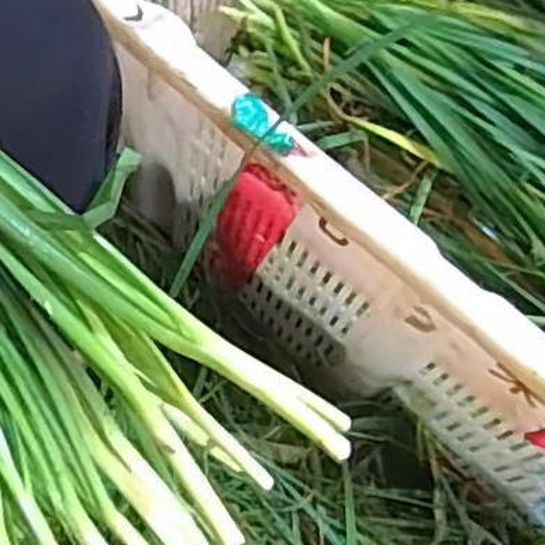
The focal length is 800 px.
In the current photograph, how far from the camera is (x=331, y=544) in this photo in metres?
0.616

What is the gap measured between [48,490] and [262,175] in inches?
12.66

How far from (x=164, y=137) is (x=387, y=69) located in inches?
7.49

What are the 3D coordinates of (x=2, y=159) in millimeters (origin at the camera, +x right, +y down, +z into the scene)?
(-100, -42, 288)

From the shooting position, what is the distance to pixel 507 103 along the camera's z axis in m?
0.701

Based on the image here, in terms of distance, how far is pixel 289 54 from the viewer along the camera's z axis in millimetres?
715

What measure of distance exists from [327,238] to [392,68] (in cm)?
19.8

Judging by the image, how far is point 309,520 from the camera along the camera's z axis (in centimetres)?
61.8

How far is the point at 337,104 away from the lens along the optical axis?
27.37 inches

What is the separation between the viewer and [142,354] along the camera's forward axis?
327mm

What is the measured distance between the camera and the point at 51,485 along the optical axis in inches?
11.47

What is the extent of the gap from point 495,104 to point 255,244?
0.227 meters

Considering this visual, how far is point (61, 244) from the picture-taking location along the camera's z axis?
0.287m

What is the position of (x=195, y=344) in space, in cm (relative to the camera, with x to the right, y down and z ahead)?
(-2.9, 2.6, 28.8)

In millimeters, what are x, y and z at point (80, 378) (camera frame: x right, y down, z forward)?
(-80, 44, 322)

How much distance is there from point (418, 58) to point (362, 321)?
236 millimetres

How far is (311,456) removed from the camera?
0.651m

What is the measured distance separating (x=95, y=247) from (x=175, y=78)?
0.245m
